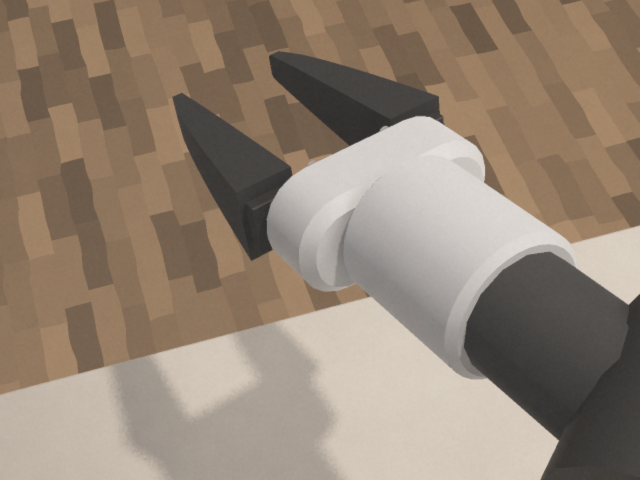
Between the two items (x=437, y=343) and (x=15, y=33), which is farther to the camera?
(x=15, y=33)

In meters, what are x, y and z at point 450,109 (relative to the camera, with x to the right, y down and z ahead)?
(0.201, -0.201, 1.643)

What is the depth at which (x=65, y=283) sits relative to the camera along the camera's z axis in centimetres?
145.6

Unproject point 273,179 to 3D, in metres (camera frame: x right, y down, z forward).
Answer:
(-0.018, -0.023, 0.407)

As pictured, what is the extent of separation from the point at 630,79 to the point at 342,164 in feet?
4.548

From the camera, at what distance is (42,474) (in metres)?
0.562

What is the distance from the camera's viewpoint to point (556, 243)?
13.76 inches

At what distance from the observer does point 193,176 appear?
5.142 feet

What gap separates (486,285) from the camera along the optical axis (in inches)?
13.35

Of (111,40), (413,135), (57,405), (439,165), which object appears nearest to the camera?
(439,165)

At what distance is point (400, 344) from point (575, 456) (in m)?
0.322

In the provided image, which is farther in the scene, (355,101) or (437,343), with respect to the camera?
(355,101)

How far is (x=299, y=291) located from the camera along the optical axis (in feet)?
4.740

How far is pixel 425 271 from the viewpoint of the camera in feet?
1.149

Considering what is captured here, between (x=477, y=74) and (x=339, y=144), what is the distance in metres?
0.264

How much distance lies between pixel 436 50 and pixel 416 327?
141.0 cm

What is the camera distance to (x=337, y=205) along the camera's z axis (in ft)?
1.253

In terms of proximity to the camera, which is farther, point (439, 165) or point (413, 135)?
point (413, 135)

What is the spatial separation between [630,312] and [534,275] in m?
0.032

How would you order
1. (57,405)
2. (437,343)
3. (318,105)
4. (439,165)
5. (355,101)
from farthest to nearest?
(57,405)
(318,105)
(355,101)
(439,165)
(437,343)

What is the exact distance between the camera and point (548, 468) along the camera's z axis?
298 mm

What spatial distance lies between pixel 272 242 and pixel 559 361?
130mm

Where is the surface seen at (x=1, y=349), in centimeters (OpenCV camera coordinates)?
(-41.5, 14.3, 139.4)
